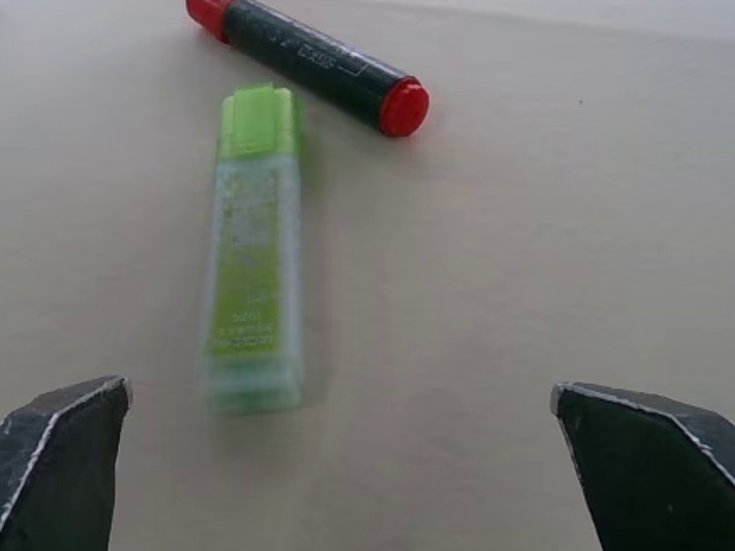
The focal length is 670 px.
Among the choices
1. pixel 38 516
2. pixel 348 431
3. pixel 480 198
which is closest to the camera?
pixel 38 516

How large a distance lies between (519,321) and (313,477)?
0.195ft

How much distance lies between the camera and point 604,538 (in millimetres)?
90

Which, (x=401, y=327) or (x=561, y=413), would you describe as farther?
(x=401, y=327)

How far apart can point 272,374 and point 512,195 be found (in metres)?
0.082

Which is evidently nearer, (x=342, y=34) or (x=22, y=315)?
(x=22, y=315)

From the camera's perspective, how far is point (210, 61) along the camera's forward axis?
0.241 metres

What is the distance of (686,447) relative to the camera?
7.4cm

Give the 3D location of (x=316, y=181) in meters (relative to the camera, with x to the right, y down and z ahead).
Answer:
(-0.015, -0.027, 0.193)

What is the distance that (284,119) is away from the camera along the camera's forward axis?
20.6cm

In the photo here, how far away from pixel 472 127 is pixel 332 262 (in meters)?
0.064

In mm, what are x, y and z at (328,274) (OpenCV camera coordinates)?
(-10, 0, 171)

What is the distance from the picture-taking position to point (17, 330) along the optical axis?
0.548 ft

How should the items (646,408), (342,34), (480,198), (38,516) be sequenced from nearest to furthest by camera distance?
1. (38,516)
2. (646,408)
3. (480,198)
4. (342,34)

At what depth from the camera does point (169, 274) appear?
174 mm

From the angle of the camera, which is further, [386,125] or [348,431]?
[386,125]

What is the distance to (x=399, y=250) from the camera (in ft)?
0.573

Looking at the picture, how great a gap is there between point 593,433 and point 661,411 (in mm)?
15

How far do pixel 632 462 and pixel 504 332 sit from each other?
0.072m

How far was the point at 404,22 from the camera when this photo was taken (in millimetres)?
241

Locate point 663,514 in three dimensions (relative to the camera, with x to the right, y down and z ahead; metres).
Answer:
(0.033, 0.027, 0.077)

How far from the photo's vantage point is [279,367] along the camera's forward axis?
15.1 centimetres

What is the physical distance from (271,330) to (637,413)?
3.56 inches
